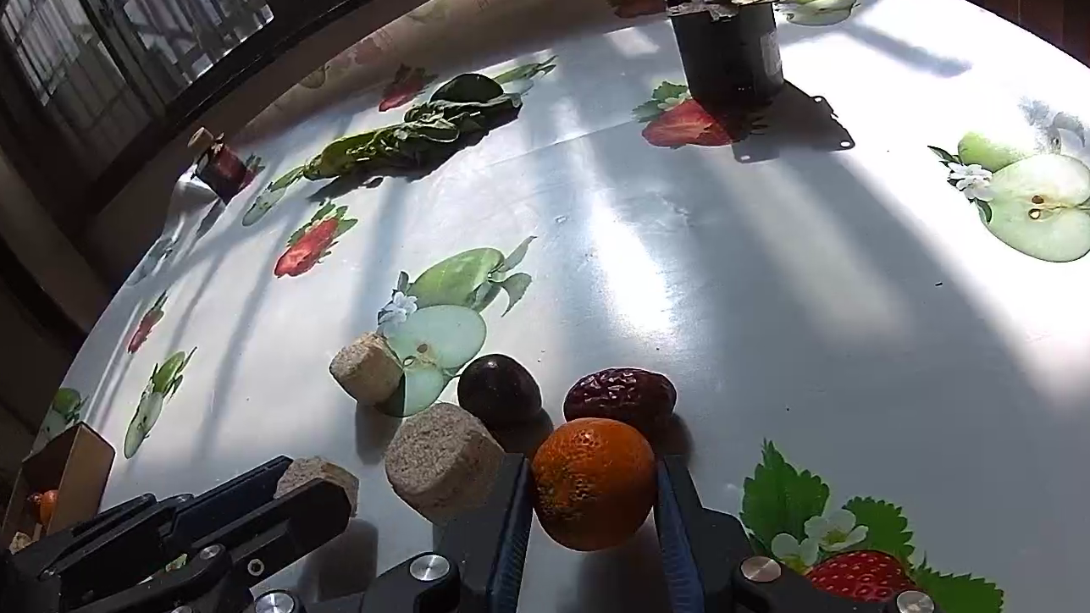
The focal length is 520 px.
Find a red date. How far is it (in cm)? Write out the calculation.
Pixel: (619, 397)
Edge pixels: (572, 386), (673, 411)
Size in the image = sqrt((673 - 572)**2 + (411 - 386)**2) = 104 px
Physical size ~ 3.0 cm
Distance = focal length * physical size / size in the image = 520 * 3.0 / 104 = 15.0 cm
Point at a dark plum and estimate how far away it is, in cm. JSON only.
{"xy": [499, 389], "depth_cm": 15.5}
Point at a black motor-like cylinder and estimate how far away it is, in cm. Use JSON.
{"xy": [727, 41], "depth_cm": 23.0}
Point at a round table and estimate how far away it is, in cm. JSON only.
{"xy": [850, 342], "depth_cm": 14.7}
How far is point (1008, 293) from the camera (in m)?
0.133
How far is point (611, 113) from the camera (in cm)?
29.2
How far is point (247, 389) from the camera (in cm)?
23.8
